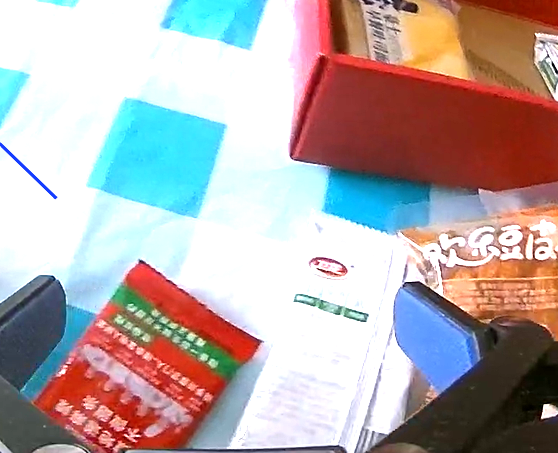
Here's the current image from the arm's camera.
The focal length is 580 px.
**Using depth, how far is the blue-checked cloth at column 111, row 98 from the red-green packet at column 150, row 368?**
0.143 m

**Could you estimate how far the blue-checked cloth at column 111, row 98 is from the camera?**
0.285 m

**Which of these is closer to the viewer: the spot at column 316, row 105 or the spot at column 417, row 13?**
the spot at column 316, row 105

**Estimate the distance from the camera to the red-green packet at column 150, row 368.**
0.221 m

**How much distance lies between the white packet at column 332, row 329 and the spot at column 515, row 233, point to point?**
0.086 m

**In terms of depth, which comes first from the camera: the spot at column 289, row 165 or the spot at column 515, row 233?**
the spot at column 515, row 233

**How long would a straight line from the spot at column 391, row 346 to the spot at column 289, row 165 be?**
0.104 m

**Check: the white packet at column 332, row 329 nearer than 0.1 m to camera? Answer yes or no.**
no

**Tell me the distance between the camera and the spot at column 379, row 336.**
0.235 m

